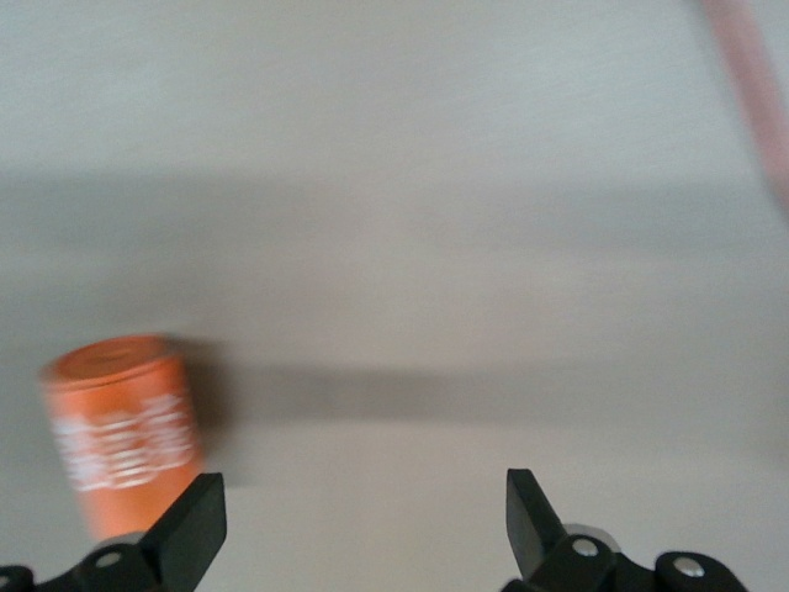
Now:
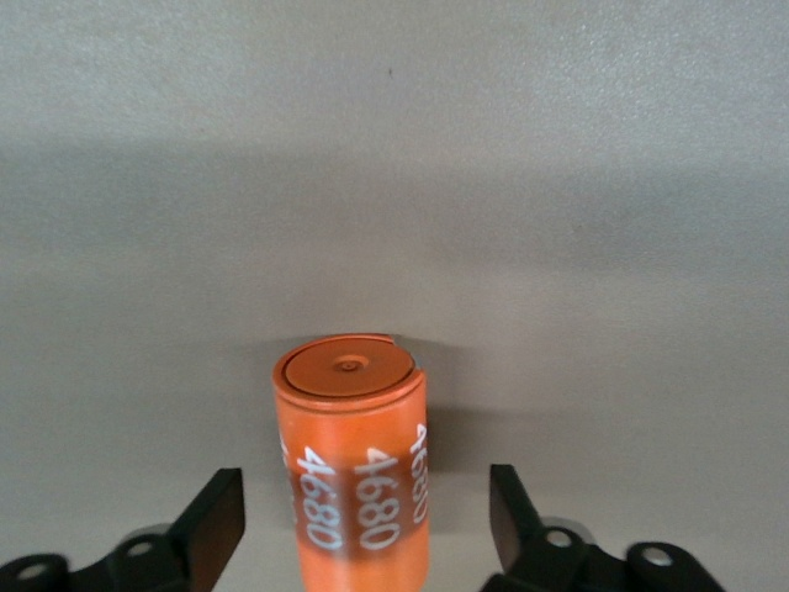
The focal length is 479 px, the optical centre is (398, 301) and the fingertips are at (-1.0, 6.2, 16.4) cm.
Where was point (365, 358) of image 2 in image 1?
[128, 349]
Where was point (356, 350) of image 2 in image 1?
[126, 346]
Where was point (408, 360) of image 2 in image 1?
[163, 349]
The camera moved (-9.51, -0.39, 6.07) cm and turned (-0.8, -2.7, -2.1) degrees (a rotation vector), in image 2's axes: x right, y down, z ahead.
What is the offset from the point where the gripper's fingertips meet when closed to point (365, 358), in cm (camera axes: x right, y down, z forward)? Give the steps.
In image 1: (128, 349)
Lens distortion: small
With the camera's turn undone = (128, 349) rotated by (0.8, 2.7, 2.1) degrees = (156, 332)
Shift in x = 156 - 365 = -209 px
Pixels from centre = 156 - 398 = -242 px
Depth = (focal length * move right - pixels from centre * move ahead) / shift = (479 * (-9.51) - (-242) * 6.07) / (-209) = (-4555.29 - (-1468.94)) / (-209) = -3086.35 / (-209) = 14.8 cm
Right of the camera = (x - centre x) * depth / focal length = (365 - 398) * 14.8 / 479 = -1.0 cm
Down from the camera = (y - centre y) * depth / focal length = (358 - 301) * 14.8 / 479 = 1.8 cm
Offset = (right, down, depth) - fingertips = (-1.0, 1.8, 14.8) - (-1.0, 6.2, 16.4) = (0.0, -4.4, -1.6) cm
If I closed now, would that point be between the fingertips? no
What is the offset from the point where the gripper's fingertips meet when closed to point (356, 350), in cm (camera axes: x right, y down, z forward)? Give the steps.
In image 1: (126, 346)
Lens distortion: small
With the camera's turn undone = (126, 346) rotated by (0.8, 2.7, 2.1) degrees = (154, 329)
Shift in x = 154 - 356 = -202 px
Pixels from centre = 154 - 398 = -244 px
Depth = (focal length * move right - pixels from centre * move ahead) / shift = (479 * (-9.51) - (-244) * 6.07) / (-202) = (-4555.29 - (-1481.08)) / (-202) = -3074.21 / (-202) = 15.2 cm
Right of the camera = (x - centre x) * depth / focal length = (356 - 398) * 15.2 / 479 = -1.3 cm
Down from the camera = (y - centre y) * depth / focal length = (350 - 301) * 15.2 / 479 = 1.6 cm
Offset = (right, down, depth) - fingertips = (-1.3, 1.6, 15.2) - (-1.0, 6.2, 16.4) = (-0.3, -4.6, -1.2) cm
If I closed now, would that point be between the fingertips? no
